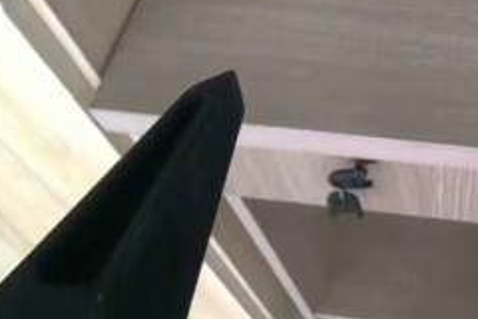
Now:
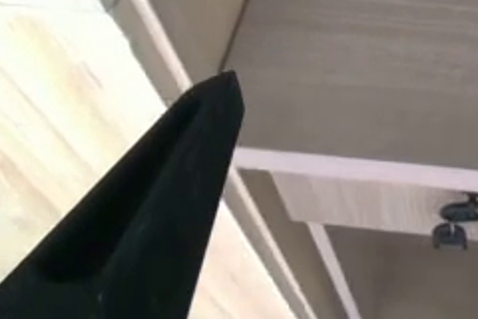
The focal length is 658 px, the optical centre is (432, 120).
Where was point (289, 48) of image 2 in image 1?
[186, 20]
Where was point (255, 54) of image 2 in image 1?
[152, 25]
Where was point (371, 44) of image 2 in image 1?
[265, 16]
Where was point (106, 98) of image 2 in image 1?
out of view
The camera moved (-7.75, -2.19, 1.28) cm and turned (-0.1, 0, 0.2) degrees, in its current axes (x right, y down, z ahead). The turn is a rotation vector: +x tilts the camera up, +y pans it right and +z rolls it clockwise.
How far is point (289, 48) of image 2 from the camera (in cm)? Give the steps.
Match in image 1: (186, 20)
Lens distortion: small
Without the rotation = (186, 20) rotated by (0.1, 0, -0.2) degrees = (186, 20)
Disparity in x = 186 − 289 = -103 px
Pixels from centre = 186 − 432 = -246 px
Depth = (focal length × move right − pixels from centre × move ahead) ÷ disparity = (658 × (-7.75) − (-246) × 1.28) ÷ (-103) = (-5099.5 − (-314.88)) ÷ (-103) = -4784.62 ÷ (-103) = 46.5 cm
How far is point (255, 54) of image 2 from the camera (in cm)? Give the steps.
Match in image 1: (152, 25)
Lens distortion: small
Without the rotation = (152, 25) rotated by (0.1, 0, -0.2) degrees = (152, 25)
Disparity in x = 152 − 255 = -103 px
Pixels from centre = 152 − 432 = -280 px
Depth = (focal length × move right − pixels from centre × move ahead) ÷ disparity = (658 × (-7.75) − (-280) × 1.28) ÷ (-103) = (-5099.5 − (-358.4)) ÷ (-103) = -4741.1 ÷ (-103) = 46.0 cm
